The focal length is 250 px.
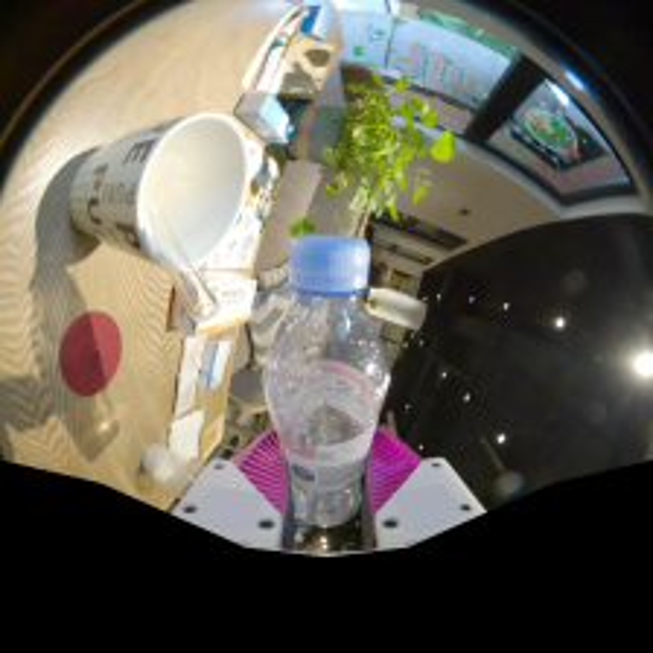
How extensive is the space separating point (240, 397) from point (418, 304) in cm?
466.2

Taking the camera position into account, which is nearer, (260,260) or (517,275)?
(260,260)

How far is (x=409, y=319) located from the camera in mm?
5124

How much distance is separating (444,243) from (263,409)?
4052 mm

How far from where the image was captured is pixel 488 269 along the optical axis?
9.417 feet

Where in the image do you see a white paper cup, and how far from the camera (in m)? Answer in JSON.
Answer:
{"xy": [182, 182], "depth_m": 0.135}

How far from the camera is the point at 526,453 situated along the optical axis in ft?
5.187

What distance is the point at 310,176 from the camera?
3.717 feet

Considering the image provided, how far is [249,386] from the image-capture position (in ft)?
3.816

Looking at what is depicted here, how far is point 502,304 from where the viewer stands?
251.3 centimetres

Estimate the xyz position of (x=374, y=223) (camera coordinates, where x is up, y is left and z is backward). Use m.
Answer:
(1.813, -0.825, -4.224)

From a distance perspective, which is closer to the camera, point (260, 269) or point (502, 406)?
point (260, 269)

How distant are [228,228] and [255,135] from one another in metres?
0.274

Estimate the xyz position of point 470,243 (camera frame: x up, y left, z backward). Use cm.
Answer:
(120.4, -210.2, -318.9)

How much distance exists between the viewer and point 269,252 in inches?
42.73

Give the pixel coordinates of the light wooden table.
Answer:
[74, 278]

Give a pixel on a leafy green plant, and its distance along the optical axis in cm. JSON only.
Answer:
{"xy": [383, 138], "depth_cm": 30.9}

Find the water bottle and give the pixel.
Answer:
(327, 395)

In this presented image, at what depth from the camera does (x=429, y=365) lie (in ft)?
14.539

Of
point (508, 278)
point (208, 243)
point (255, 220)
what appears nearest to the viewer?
point (208, 243)

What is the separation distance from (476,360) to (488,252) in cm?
147.5
